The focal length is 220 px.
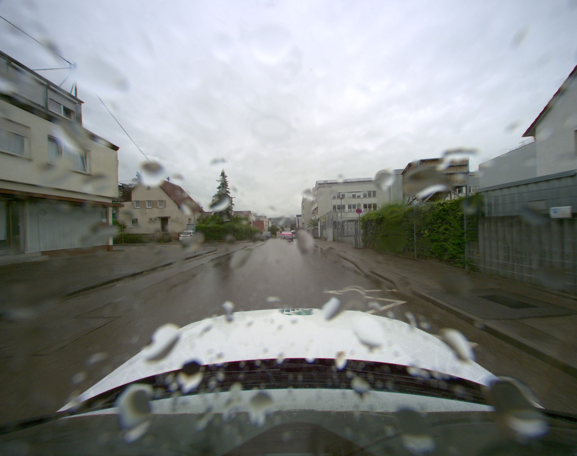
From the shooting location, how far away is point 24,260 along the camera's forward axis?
8793 millimetres

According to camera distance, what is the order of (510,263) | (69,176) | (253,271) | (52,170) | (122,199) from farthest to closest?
(122,199) → (69,176) → (52,170) → (253,271) → (510,263)

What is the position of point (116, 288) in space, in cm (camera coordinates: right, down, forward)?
(-499, 172, 612)

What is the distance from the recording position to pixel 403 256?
31.6ft

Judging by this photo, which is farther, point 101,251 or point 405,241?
point 101,251

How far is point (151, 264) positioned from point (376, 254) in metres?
11.0

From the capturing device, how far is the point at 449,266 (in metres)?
6.94

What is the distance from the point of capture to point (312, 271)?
7.65m

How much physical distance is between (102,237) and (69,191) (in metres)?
3.45

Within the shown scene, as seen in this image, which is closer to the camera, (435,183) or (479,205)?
(479,205)

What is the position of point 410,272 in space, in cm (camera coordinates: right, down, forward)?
(360, 139, 660)

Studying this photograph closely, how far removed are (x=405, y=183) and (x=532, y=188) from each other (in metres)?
10.0

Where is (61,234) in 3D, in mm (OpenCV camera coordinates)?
(-12039, 382, 11246)

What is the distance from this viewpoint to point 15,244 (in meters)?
9.51

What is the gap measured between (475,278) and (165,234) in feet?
104

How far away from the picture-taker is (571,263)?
4086 mm

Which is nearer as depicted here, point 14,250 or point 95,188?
point 14,250

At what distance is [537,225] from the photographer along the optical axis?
182 inches

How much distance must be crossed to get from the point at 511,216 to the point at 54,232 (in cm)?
1816

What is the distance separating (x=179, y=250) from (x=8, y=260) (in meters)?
8.27

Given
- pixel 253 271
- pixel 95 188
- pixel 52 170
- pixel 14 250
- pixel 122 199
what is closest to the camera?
pixel 253 271

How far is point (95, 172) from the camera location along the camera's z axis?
1258cm

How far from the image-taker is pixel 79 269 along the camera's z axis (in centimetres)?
824
